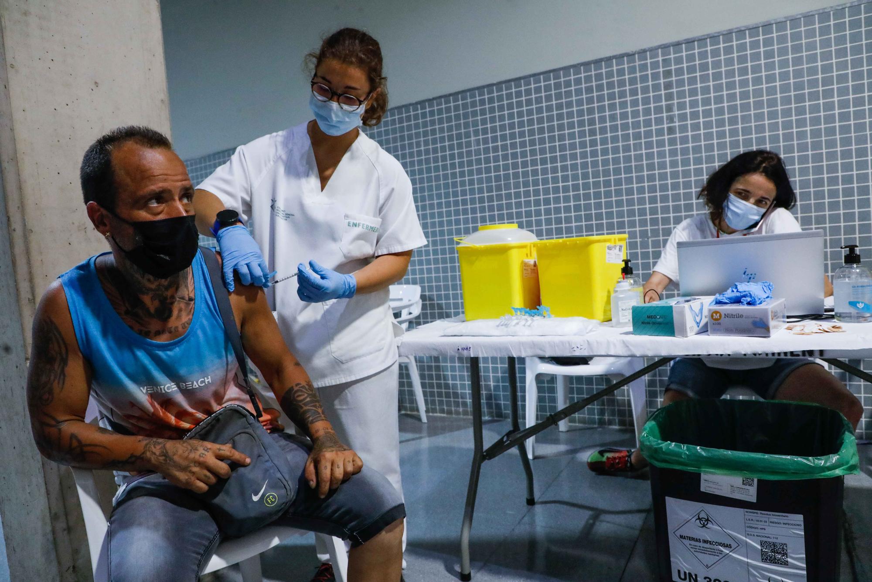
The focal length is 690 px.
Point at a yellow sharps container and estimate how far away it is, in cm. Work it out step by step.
Pixel: (498, 271)
Endpoints: (491, 318), (504, 225)
Span in the image = √((504 - 491)² + (318 - 225)²) = 94 px
Actual span ≈ 24.2 cm
Distance from the camera = focal length · actual span / span in the image = 690 · 24.2 / 94 = 177.6 cm
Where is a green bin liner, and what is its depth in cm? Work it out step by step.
Pixel: (751, 439)
Endpoints: (642, 432), (855, 445)
Span in the image = √((855 - 642)² + (445 - 432)²) = 213 px
Actual span ≈ 47.5 cm
Distance from the camera = focal length · actual span / span in the image = 690 · 47.5 / 213 = 153.9 cm
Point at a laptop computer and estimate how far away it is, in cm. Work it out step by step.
Pixel: (757, 266)
Endpoints: (679, 262), (822, 271)
Span in the image = √((822 - 679)² + (271 - 262)²) = 143 px
Actual span ≈ 31.8 cm
Distance from the camera = focal length · actual span / span in the image = 690 · 31.8 / 143 = 153.4 cm
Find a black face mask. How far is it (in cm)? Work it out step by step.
Pixel: (162, 245)
Endpoints: (119, 248), (198, 241)
Span in the image = √((198 - 119)² + (248 - 241)²) = 79 px
Actual span ≈ 14.2 cm
Distance from the camera = focal length · actual span / span in the image = 690 · 14.2 / 79 = 124.0 cm
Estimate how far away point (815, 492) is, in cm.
130.7
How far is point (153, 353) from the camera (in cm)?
124.6
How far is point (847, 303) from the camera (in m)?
1.452
